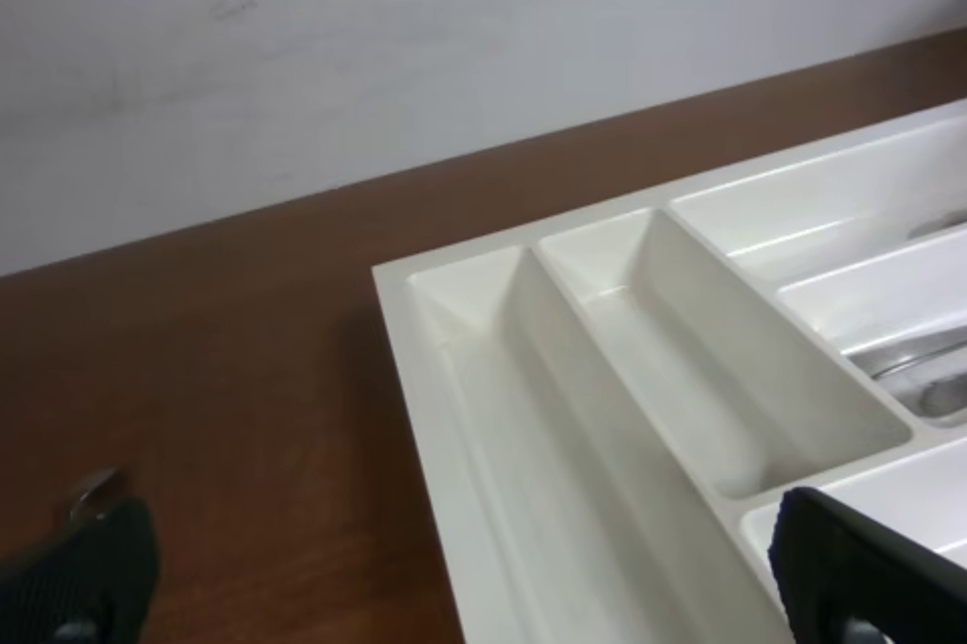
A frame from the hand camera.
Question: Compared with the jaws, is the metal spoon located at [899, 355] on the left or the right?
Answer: right

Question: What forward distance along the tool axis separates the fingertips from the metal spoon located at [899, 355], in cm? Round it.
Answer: 20 cm

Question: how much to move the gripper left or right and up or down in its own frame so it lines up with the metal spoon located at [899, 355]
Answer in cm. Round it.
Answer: right: 21 cm; down: 9 cm

